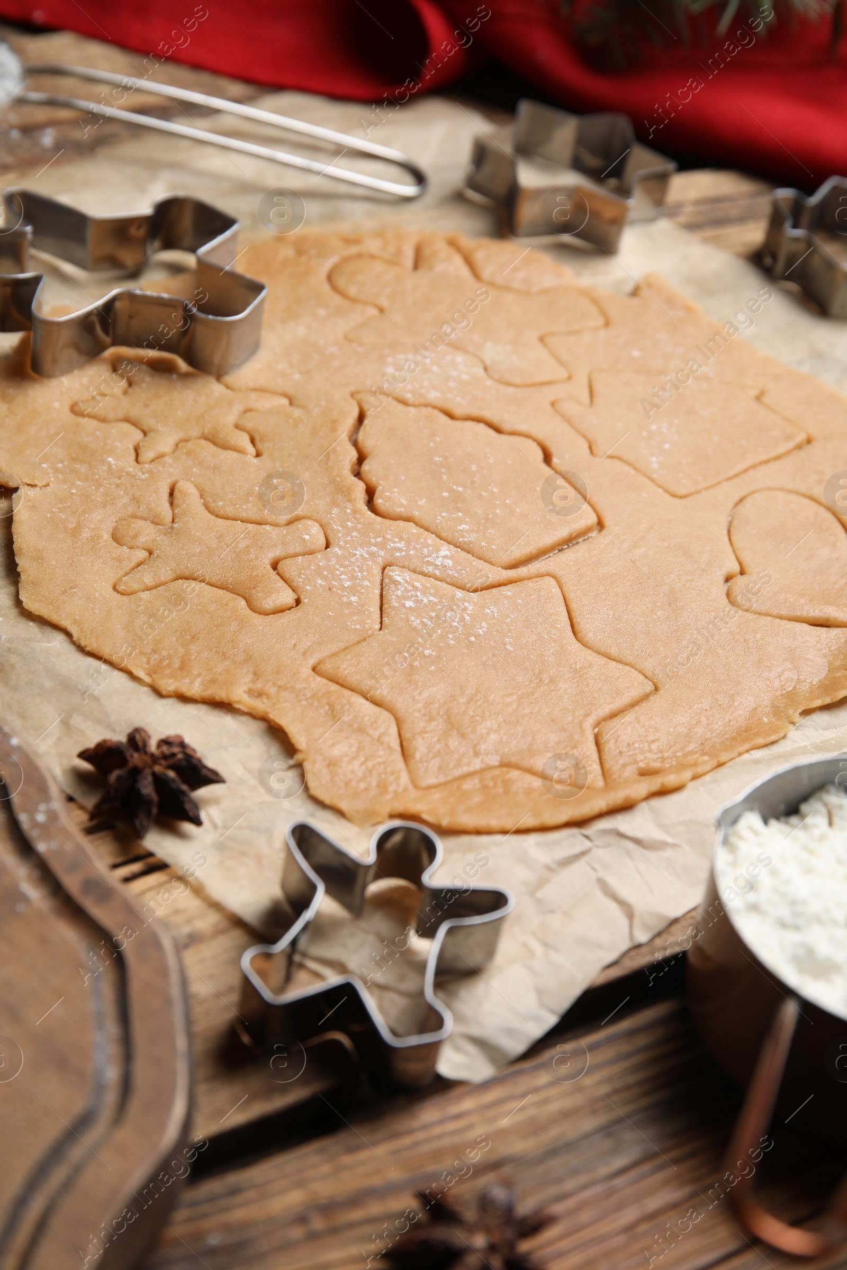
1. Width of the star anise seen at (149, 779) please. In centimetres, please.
approx. 3.0 centimetres
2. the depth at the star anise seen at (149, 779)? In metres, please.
approx. 0.346 metres
